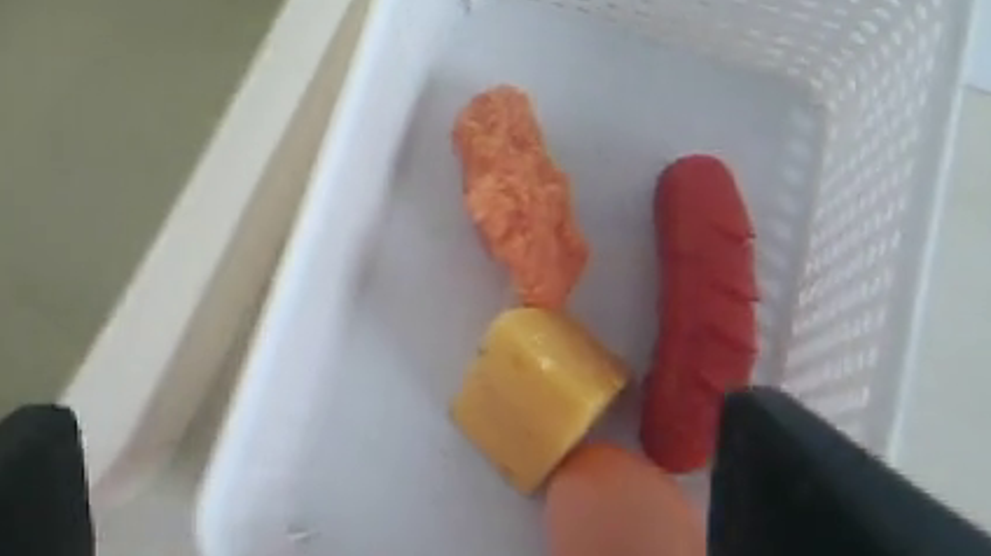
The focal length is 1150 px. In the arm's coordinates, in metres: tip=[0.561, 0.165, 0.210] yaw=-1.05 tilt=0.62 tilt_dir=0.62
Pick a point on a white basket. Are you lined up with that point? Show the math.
White basket: at (393, 428)
Going straight down, the gripper lands at: (429, 473)
Error right in the picture ≈ -0.011 m
Error up in the picture ≈ 0.013 m
Picture right, in the arm's axes = (cos(yaw), sin(yaw)) = (cos(-1.05), sin(-1.05)) = (0.498, -0.867)
Picture up, in the arm's axes = (-sin(yaw), cos(yaw)) = (0.867, 0.498)
Move = error right × picture right + error up × picture up = -0.011 × (0.498, -0.867) + 0.013 × (0.867, 0.498) = (0.006, 0.016) m
New position = tip + move = (0.561, 0.165) + (0.006, 0.016) = (0.567, 0.181) m
Length of the move = √(0.006² + 0.016²) = 0.017 m
Lined up (within 0.02 m)? 0.017 < 0.02, so yes
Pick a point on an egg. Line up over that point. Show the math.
Egg: at (634, 552)
Going straight down, the gripper lands at: (429, 473)
Error right in the picture ≈ 0.055 m
Error up in the picture ≈ -0.019 m
Picture right, in the arm's axes = (cos(yaw), sin(yaw)) = (cos(-1.05), sin(-1.05)) = (0.498, -0.867)
Picture up, in the arm's axes = (-sin(yaw), cos(yaw)) = (0.867, 0.498)
Move = error right × picture right + error up × picture up = 0.055 × (0.498, -0.867) + (-0.019) × (0.867, 0.498) = (0.011, -0.057) m
New position = tip + move = (0.561, 0.165) + (0.011, -0.057) = (0.572, 0.108) m
Length of the move = √(0.011² + (-0.057)²) = 0.058 m
Already lined up (within 0.02 m)? 0.058 ≥ 0.02, so no
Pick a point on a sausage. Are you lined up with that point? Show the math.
Sausage: at (704, 302)
Going straight down, the gripper lands at: (429, 473)
Error right in the picture ≈ 0.080 m
Error up in the picture ≈ 0.050 m
Picture right, in the arm's axes = (cos(yaw), sin(yaw)) = (cos(-1.05), sin(-1.05)) = (0.498, -0.867)
Picture up, in the arm's axes = (-sin(yaw), cos(yaw)) = (0.867, 0.498)
Move = error right × picture right + error up × picture up = 0.080 × (0.498, -0.867) + 0.050 × (0.867, 0.498) = (0.083, -0.044) m
New position = tip + move = (0.561, 0.165) + (0.083, -0.044) = (0.644, 0.121) m
Length of the move = √(0.083² + (-0.044)²) = 0.094 m
Lined up (within 0.02 m)? 0.094 ≥ 0.02, so no
